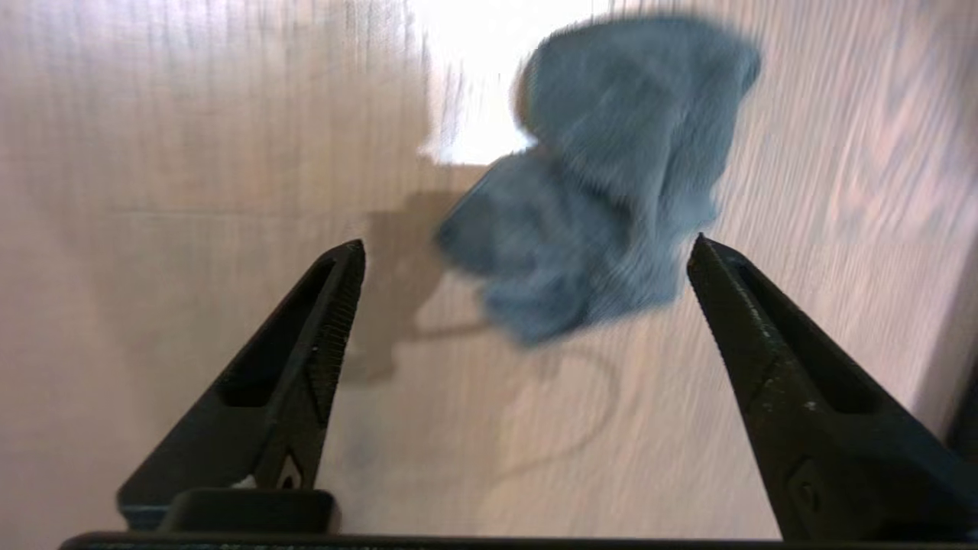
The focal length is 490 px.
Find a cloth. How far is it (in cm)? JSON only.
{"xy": [611, 152], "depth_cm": 22.4}
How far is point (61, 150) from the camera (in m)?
0.248
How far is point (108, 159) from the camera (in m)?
0.251
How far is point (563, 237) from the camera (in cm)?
25.3
